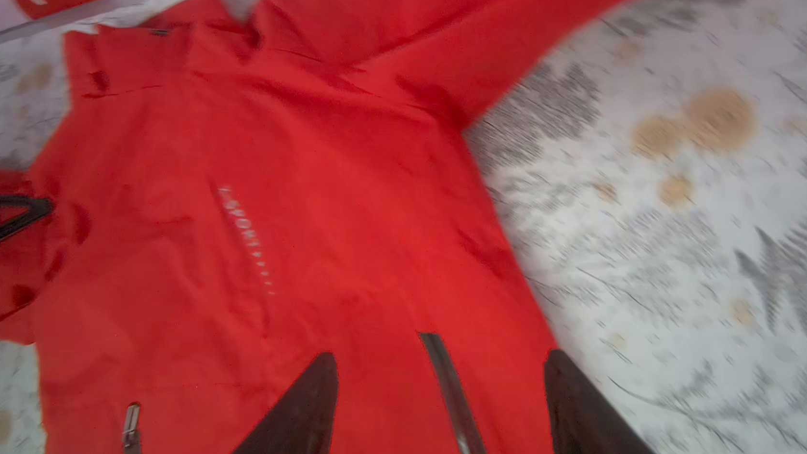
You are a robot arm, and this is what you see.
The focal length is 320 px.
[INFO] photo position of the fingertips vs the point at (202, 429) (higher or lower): Higher
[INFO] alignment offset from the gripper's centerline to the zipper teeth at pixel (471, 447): Right 22 mm / down 170 mm
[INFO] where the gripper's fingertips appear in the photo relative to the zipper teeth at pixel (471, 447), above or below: Above
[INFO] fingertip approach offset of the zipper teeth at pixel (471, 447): 68 mm
